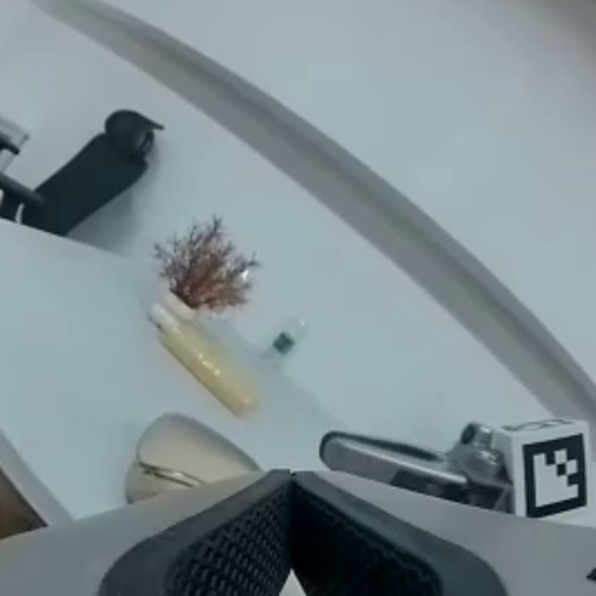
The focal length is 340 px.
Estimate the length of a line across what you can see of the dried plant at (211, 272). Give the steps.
Physical size ≈ 21.0 cm
Edge pixels: (177, 234), (239, 304)
Size in the image = sqrt((239 - 177)^2 + (304 - 234)^2) = 94 px
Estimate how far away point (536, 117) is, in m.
0.963
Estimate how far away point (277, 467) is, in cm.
56.1
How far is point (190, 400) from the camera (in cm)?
55.3
